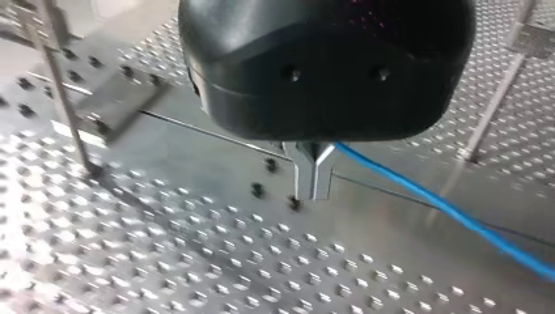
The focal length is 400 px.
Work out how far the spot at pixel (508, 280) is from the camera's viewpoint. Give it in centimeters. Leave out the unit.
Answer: 27.1
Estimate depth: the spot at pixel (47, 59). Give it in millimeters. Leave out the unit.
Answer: 229
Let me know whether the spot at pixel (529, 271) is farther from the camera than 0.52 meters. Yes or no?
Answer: No
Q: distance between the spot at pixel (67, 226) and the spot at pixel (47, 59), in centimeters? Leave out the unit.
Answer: 10.8
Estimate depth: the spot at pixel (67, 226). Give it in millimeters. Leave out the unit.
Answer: 266
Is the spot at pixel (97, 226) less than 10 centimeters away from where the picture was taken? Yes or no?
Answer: No
